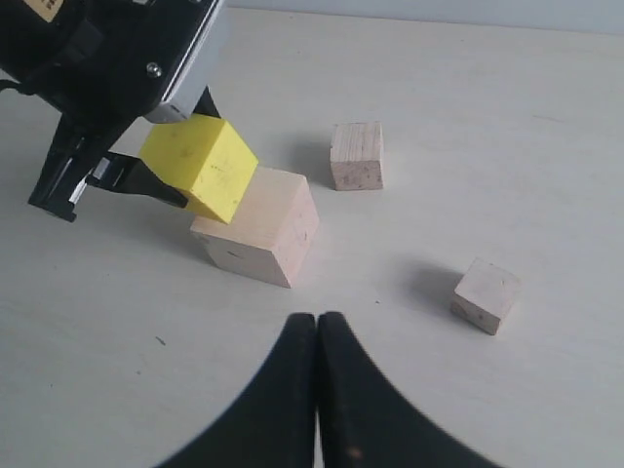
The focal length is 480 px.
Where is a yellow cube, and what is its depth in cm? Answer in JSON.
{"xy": [198, 155], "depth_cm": 32.4}
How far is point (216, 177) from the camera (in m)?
0.339
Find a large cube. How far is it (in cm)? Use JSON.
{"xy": [263, 246], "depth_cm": 39.4}
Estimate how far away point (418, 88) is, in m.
0.567
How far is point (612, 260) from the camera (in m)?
0.413
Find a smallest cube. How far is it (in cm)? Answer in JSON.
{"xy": [488, 290], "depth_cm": 37.9}
